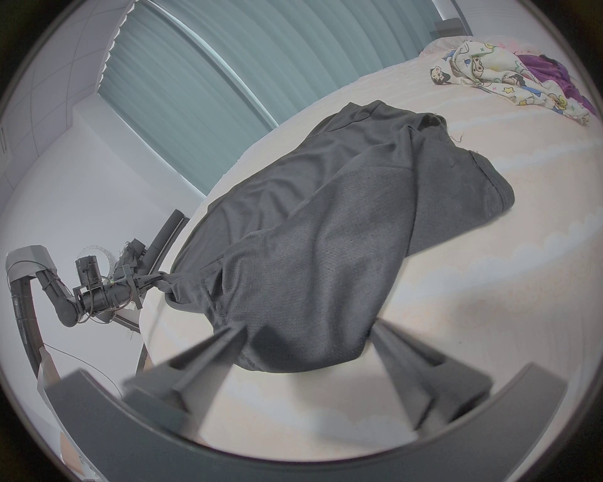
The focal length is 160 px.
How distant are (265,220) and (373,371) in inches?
7.54

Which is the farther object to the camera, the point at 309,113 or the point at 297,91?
the point at 297,91

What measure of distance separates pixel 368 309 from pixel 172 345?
276 millimetres

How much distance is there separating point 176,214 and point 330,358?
253.5 centimetres

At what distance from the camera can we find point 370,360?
2.62 inches

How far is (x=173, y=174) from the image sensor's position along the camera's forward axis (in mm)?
1840

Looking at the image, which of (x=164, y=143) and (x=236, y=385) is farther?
(x=164, y=143)

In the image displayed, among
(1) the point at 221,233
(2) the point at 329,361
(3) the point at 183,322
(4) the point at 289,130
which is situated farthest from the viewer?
(4) the point at 289,130

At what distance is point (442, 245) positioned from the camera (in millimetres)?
76

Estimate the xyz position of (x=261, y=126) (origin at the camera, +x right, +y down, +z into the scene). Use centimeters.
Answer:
(-39.6, -112.1, 137.8)

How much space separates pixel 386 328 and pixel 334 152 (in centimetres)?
21.9

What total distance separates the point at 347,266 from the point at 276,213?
0.428 feet

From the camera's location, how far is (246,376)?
0.09 m

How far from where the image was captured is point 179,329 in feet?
0.61

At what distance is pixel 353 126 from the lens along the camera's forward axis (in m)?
0.23

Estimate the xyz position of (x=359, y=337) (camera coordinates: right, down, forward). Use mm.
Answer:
(29, 49, 72)

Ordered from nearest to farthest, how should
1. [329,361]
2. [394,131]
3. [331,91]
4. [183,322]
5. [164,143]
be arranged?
[329,361], [394,131], [183,322], [331,91], [164,143]

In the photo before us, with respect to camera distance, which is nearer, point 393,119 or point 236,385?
point 236,385

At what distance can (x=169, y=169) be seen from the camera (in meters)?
1.79

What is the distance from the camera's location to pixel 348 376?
63mm

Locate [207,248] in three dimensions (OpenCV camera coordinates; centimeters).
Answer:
(-18.1, 1.4, 28.7)

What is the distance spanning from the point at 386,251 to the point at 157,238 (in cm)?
236.8

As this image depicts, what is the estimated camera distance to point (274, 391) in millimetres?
76
